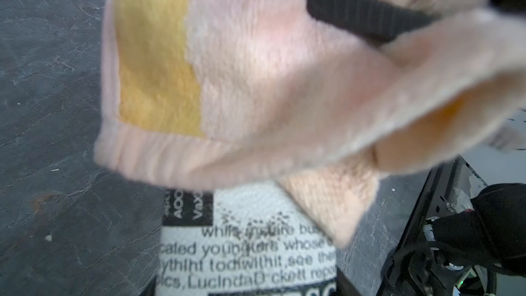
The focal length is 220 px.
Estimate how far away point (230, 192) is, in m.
0.07
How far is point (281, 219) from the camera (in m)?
0.07
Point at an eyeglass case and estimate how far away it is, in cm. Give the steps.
Position in the image: (245, 267)
Endpoints: (159, 260), (335, 260)
Apparent span = 335 − 159 = 176 px
Physical span ≈ 5.7 cm
Depth = focal length × physical span / apparent span = 220 × 5.7 / 176 = 7.1 cm
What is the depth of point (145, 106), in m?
0.07
